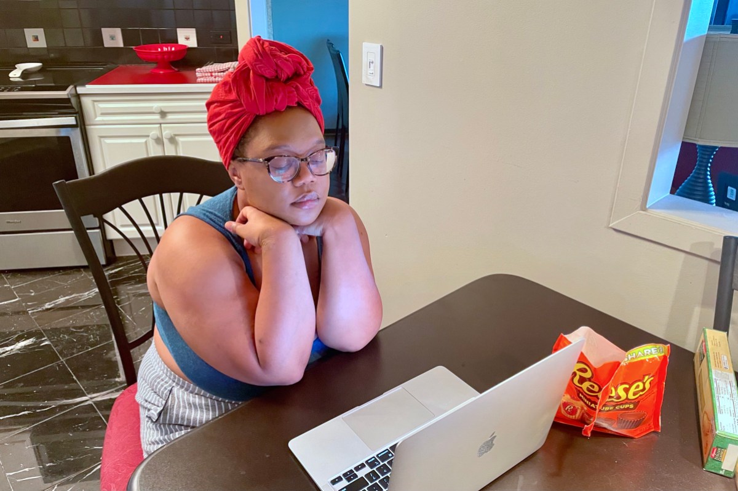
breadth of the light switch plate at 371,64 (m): 0.06
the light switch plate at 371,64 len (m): 0.12
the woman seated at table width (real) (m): 0.40
